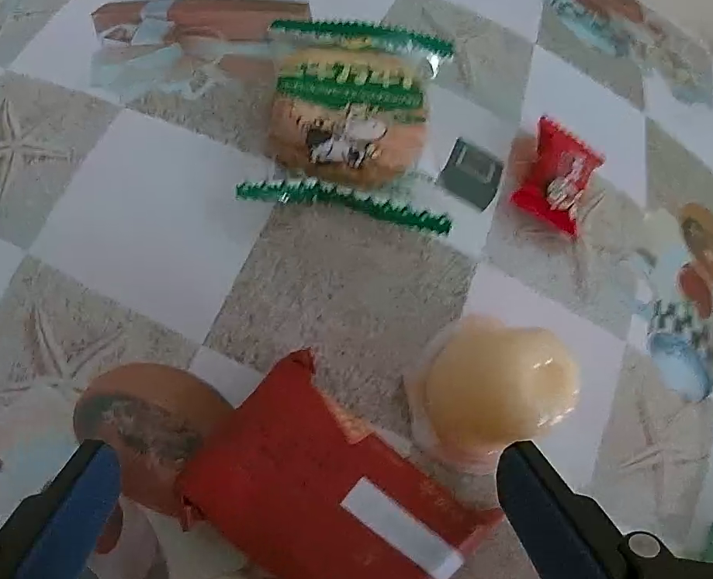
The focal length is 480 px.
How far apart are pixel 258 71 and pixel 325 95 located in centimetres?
4.1

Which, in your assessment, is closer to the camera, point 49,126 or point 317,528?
point 317,528

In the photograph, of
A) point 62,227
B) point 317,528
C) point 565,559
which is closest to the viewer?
point 565,559

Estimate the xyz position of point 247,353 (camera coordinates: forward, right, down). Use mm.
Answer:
(130, -30, 18)

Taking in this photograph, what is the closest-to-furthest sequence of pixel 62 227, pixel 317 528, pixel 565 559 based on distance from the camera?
pixel 565 559 < pixel 317 528 < pixel 62 227

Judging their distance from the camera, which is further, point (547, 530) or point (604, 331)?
point (604, 331)

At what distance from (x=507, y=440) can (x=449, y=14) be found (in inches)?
7.09

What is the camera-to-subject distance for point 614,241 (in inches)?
6.61

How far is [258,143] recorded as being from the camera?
0.150 m

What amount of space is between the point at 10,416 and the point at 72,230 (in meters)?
0.061

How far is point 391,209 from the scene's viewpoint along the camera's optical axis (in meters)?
0.141

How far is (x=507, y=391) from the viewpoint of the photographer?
0.106m

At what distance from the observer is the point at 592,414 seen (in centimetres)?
14.5

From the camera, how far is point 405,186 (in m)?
0.154

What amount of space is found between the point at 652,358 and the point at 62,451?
8.02 inches

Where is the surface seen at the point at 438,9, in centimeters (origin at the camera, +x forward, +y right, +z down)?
(18.9, 4.0, -12.7)

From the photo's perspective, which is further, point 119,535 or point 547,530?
point 119,535

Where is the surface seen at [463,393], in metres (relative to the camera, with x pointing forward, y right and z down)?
(0.117, 0.027, 0.026)

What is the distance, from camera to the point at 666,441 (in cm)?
14.9

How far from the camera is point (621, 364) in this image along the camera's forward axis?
0.153 m

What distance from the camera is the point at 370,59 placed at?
14.1 centimetres

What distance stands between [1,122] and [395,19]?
16.4 cm

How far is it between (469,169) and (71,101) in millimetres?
147
